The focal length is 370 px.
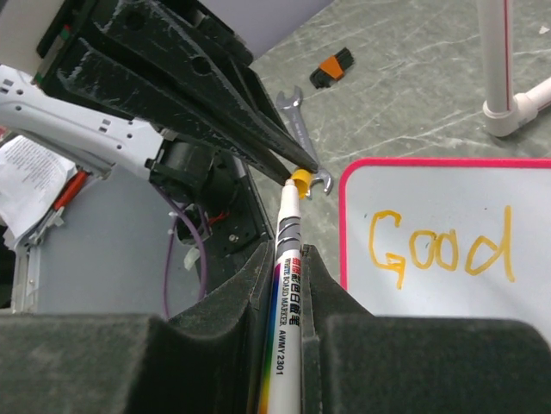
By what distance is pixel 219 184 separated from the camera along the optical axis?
54.7 centimetres

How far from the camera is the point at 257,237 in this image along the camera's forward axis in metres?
0.533

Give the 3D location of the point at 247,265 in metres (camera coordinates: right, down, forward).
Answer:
(-0.008, 0.018, 0.114)

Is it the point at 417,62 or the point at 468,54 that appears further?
the point at 417,62

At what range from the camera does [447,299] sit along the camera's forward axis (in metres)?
0.267

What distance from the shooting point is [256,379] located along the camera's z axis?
8.9 centimetres

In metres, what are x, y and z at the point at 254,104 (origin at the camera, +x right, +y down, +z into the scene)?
(-0.012, -0.058, 0.212)

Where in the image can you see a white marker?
(287, 285)

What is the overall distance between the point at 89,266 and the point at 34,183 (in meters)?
0.341

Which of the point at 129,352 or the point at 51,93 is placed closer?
the point at 129,352

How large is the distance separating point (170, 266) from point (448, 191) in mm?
463

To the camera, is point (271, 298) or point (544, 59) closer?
point (271, 298)

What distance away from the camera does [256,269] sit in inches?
4.34

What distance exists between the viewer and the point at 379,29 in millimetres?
583

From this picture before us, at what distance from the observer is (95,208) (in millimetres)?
788

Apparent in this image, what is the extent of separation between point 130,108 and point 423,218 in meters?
0.205

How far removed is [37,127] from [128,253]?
0.284 metres

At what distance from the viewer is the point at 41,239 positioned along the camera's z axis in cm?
84.6
